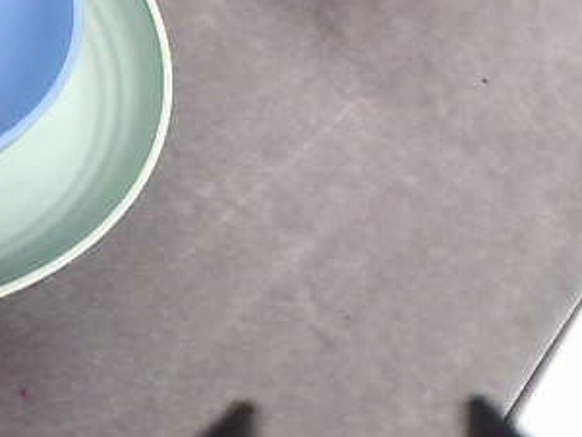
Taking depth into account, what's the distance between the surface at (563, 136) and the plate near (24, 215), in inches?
11.1
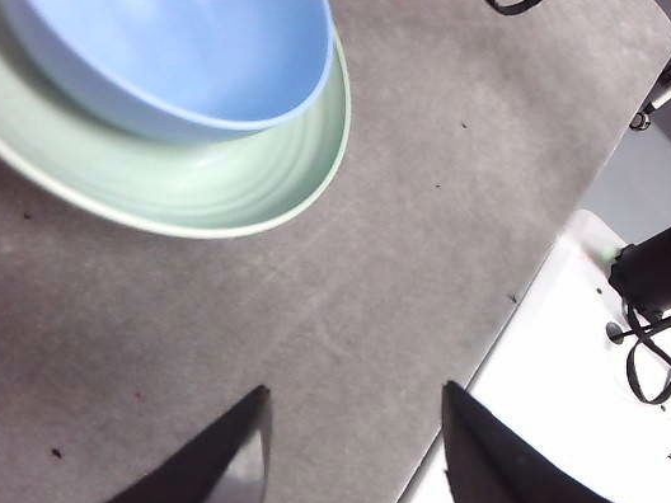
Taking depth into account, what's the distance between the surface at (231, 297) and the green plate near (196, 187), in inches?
2.6
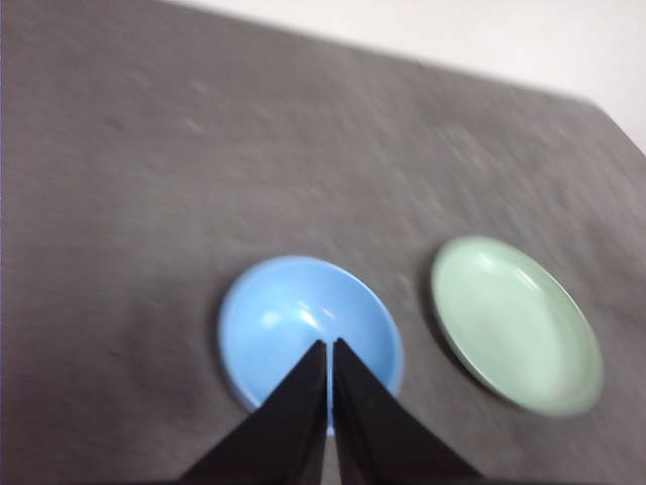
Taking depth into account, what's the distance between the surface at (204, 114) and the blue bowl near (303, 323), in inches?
10.8
